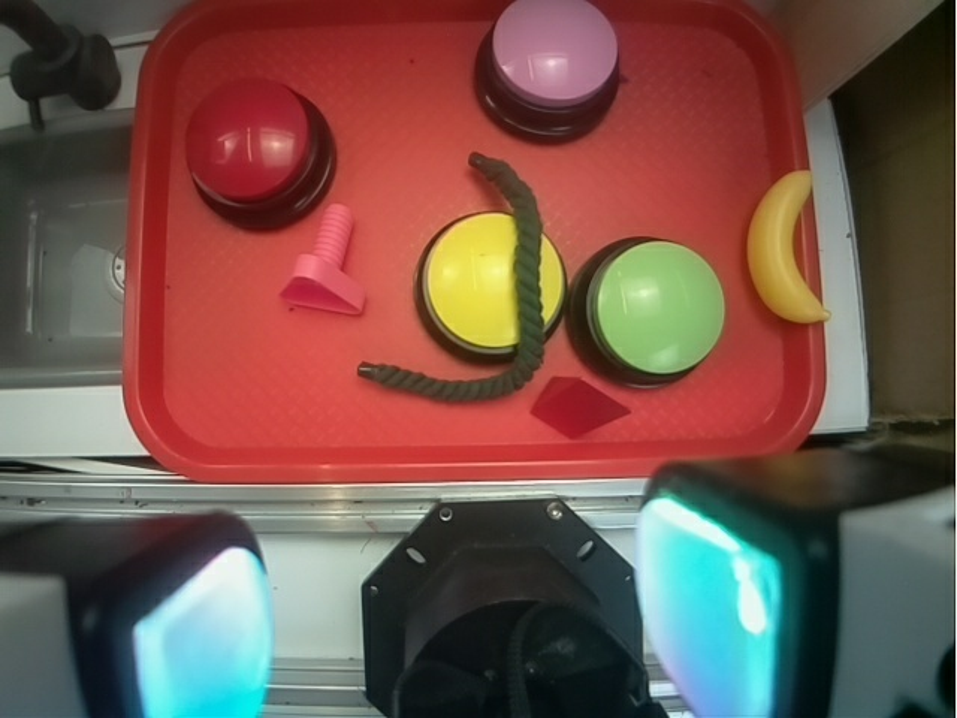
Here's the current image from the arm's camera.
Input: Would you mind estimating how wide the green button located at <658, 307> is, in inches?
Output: around 2.9 in
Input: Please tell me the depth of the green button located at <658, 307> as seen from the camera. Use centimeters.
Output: around 26.1 cm
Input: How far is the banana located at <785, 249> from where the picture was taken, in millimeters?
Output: around 286 mm
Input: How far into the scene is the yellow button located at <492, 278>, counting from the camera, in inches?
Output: around 10.0 in
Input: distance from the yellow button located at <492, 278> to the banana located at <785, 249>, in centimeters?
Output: around 18.4 cm
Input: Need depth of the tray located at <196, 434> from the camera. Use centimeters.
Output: around 28.5 cm
